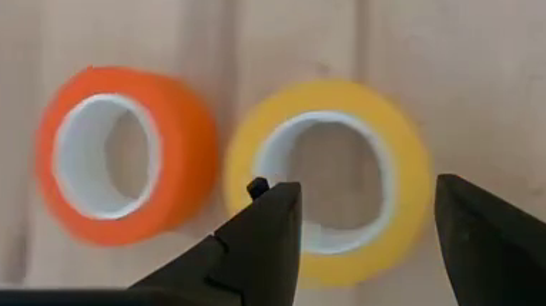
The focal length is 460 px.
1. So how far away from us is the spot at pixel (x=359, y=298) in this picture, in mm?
158
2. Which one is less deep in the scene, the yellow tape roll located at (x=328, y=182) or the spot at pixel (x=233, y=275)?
spot at pixel (x=233, y=275)
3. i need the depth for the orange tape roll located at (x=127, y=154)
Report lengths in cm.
19.0
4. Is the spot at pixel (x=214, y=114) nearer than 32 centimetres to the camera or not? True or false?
true
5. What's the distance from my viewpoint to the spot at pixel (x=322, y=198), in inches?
6.4
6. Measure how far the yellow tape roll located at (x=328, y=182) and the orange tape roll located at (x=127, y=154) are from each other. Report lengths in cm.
8.2
